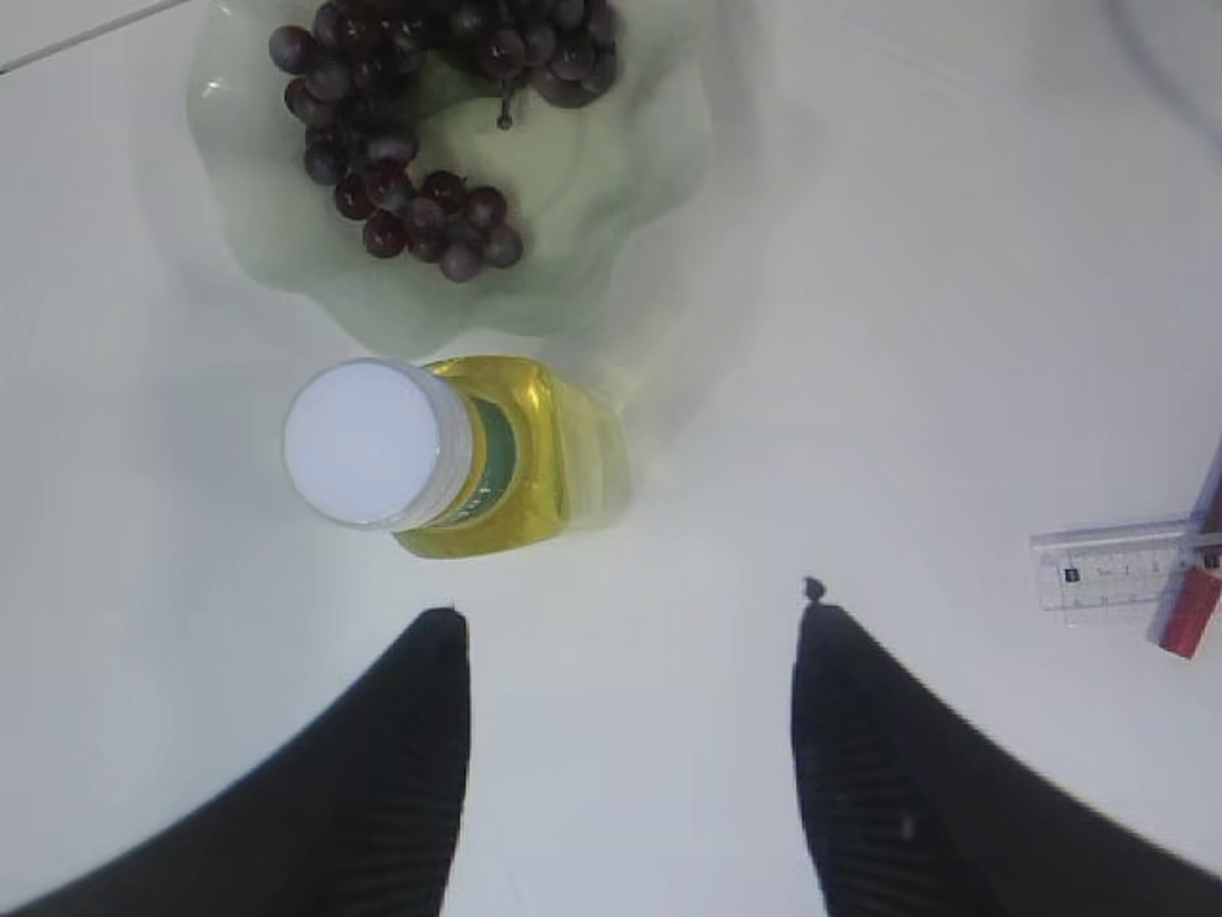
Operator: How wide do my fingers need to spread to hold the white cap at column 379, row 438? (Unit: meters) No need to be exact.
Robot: 0.04
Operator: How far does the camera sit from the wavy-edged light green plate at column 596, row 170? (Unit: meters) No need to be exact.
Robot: 0.42
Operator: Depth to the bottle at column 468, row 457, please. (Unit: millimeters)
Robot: 229
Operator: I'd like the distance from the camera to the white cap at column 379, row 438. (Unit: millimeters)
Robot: 214
